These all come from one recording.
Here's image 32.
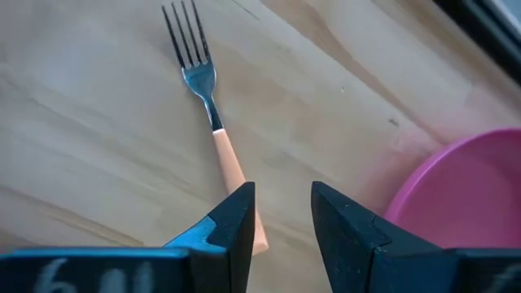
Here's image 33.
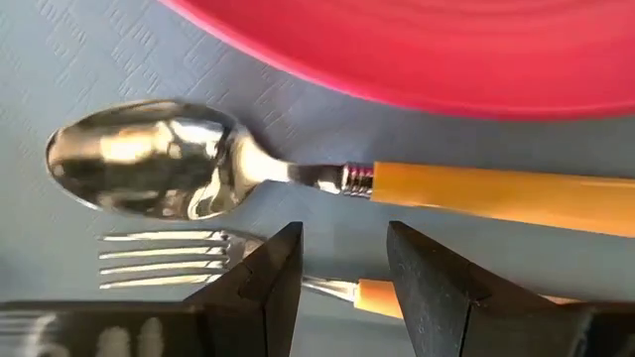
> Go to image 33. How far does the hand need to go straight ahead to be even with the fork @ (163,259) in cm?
roughly 1.5 centimeters
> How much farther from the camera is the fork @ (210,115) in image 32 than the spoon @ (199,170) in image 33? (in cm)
10.3 centimeters
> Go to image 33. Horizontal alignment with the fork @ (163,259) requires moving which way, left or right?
left
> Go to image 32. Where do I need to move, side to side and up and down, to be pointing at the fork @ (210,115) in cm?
left by 5.1 centimeters and up by 0.9 centimeters
